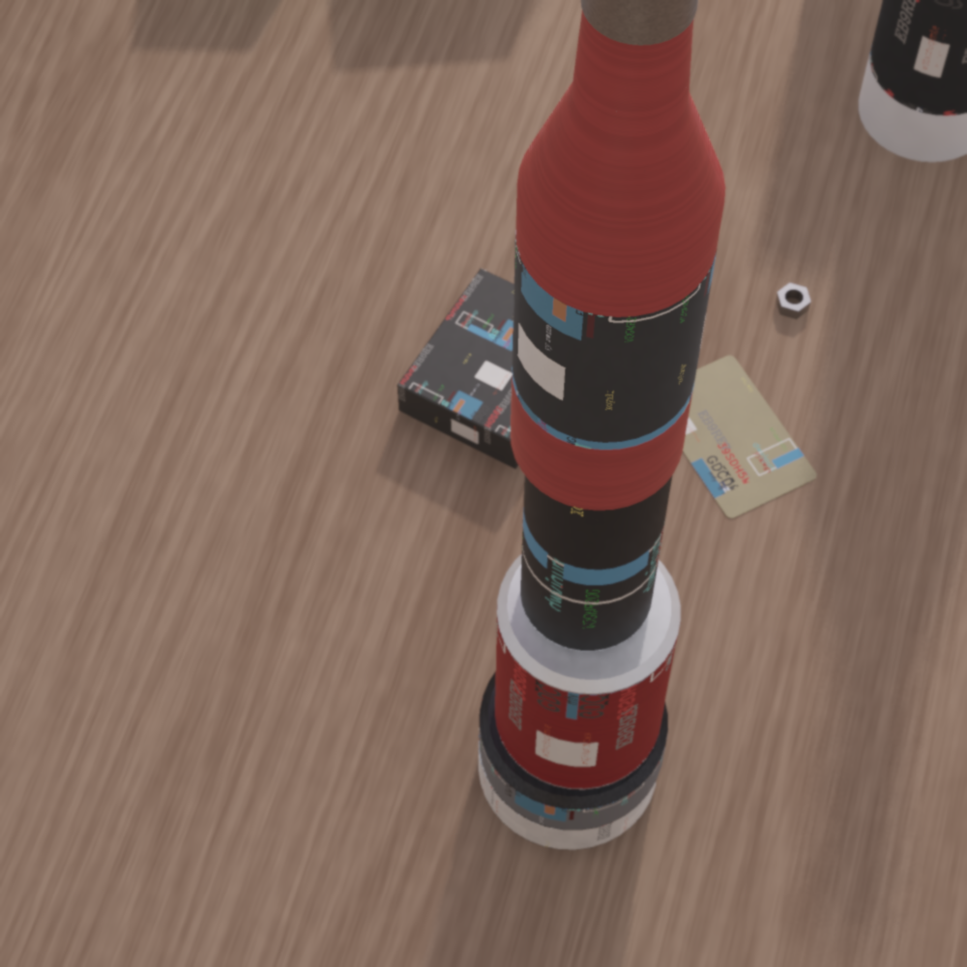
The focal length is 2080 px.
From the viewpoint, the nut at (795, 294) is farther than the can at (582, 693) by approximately 30 cm.
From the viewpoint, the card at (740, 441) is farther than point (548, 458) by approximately 40 cm.
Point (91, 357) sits 111 cm from the camera.
